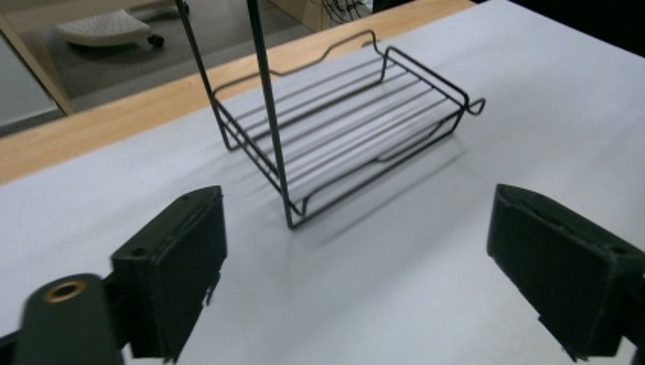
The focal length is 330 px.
whats closer to the camera the point at (496, 292) or the rack at (343, 130)

The point at (496, 292).

Which of the point at (489, 311) and the point at (38, 206) is at the front, depth-wise?

The point at (489, 311).

Which lies at a shorter distance from the camera: the point at (38, 66) or the point at (463, 47)?

The point at (463, 47).

Can you tell how far the point at (365, 88) is from the camera? I need it in cm.

37.8 centimetres.

How far is the point at (37, 248) from me, looking through this camera? I need it in cm.

24.4 centimetres.

